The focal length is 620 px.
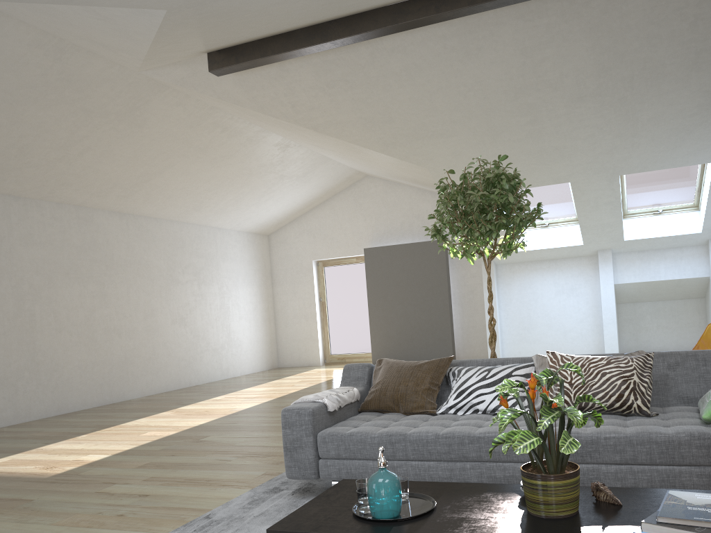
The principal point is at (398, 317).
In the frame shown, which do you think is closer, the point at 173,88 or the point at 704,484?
the point at 704,484

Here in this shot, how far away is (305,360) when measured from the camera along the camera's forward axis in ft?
41.6

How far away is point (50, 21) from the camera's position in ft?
15.9

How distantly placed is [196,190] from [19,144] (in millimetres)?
3010

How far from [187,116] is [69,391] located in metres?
3.89

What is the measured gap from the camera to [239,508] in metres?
3.39

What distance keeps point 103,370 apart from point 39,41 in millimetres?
4612

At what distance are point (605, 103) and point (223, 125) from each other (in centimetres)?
475

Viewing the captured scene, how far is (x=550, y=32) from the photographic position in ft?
18.3

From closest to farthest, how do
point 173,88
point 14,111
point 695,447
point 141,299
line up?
point 695,447 → point 14,111 → point 173,88 → point 141,299

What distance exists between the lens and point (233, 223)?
11.4m

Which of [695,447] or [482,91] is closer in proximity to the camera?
[695,447]

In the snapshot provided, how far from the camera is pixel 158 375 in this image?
9633mm

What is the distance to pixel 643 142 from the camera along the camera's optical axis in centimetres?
700

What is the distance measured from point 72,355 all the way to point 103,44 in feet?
14.7

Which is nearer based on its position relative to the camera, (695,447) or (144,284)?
(695,447)

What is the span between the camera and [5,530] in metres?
3.33

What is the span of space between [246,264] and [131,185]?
370cm

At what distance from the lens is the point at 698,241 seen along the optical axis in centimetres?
915

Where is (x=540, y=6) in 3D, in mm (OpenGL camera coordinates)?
(1226, 2680, -5307)

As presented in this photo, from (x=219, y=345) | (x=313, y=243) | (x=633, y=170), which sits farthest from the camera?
(x=313, y=243)

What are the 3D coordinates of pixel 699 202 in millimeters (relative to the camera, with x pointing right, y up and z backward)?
(4286, 1631, -8764)

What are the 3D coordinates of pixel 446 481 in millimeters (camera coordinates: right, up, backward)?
(239, -817, -3073)
